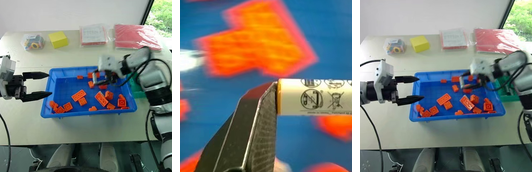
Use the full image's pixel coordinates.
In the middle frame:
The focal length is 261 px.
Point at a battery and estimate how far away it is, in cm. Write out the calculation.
Pixel: (341, 97)
Endpoints: (341, 115), (341, 79)
Apparent size = 115 - 79 = 36 px
Physical size ≈ 1.3 cm
Depth = focal length × physical size / apparent size = 261 × 1.3 / 36 = 9.4 cm
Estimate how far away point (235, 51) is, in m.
0.183
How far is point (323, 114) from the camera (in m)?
0.097
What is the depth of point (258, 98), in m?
0.081
